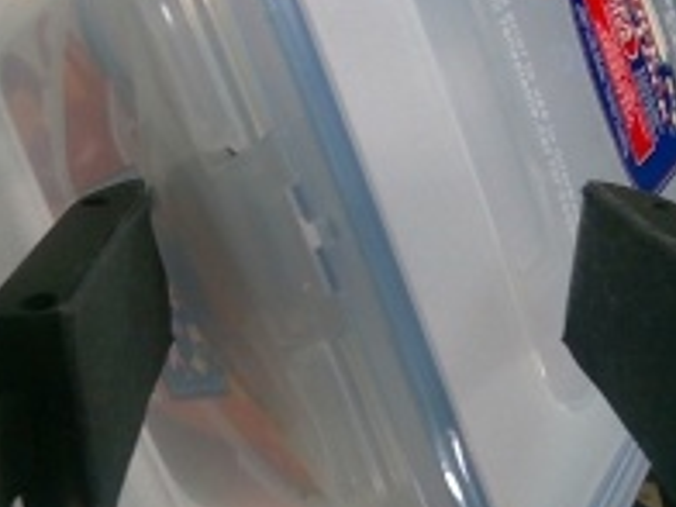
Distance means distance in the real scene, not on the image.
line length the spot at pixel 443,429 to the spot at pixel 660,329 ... 2.7 centimetres
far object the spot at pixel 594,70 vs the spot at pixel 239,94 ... The spot at pixel 594,70
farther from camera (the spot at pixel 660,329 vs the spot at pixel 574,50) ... The spot at pixel 574,50
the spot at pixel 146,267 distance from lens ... 9.1 centimetres
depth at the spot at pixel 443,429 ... 8.5 centimetres
